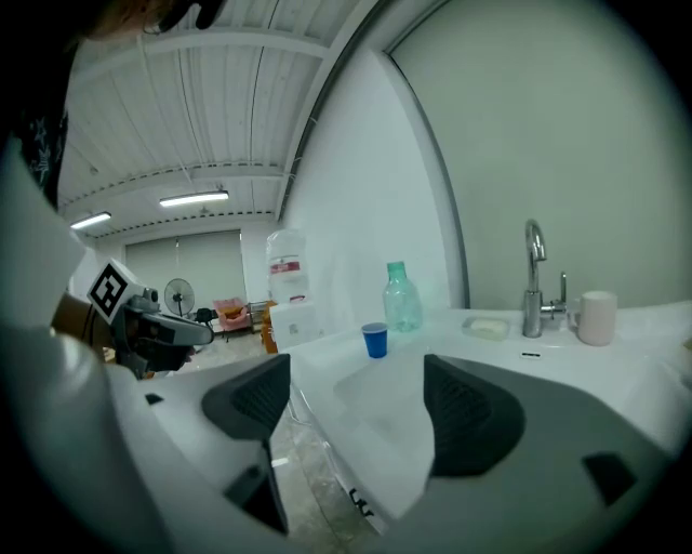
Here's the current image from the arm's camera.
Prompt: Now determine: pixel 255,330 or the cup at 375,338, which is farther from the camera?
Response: Pixel 255,330

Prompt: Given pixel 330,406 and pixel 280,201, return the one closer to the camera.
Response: Pixel 330,406

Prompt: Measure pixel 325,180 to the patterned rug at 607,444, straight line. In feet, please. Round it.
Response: The camera can't see the patterned rug from here.

